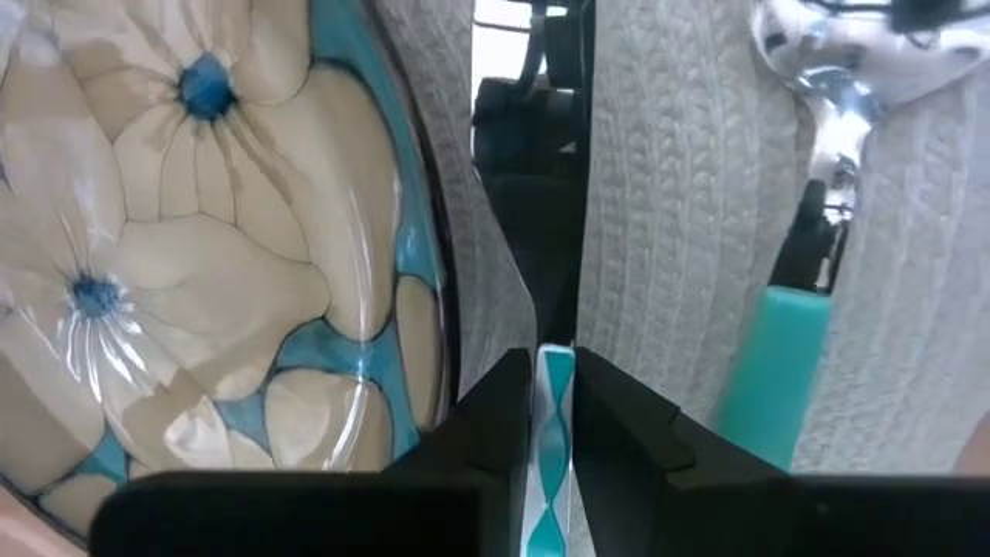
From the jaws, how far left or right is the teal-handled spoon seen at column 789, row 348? Right 4.1 centimeters.
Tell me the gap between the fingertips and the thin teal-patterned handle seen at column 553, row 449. 2.4 centimeters.
